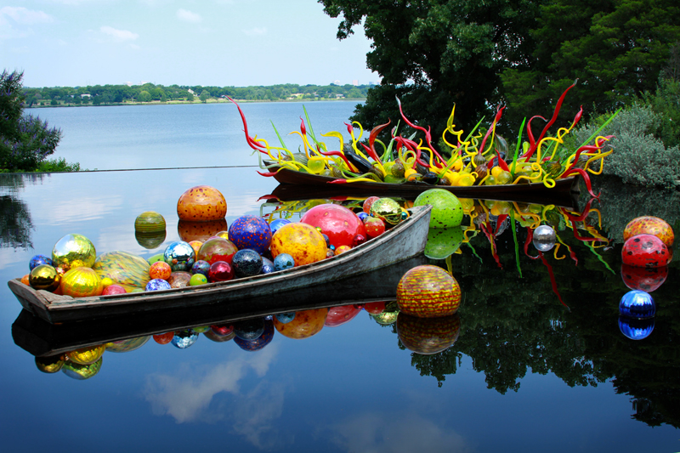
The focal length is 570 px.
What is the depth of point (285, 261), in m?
4.535
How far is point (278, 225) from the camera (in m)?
5.410
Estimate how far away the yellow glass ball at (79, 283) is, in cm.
401.2
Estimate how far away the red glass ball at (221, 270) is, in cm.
428.5
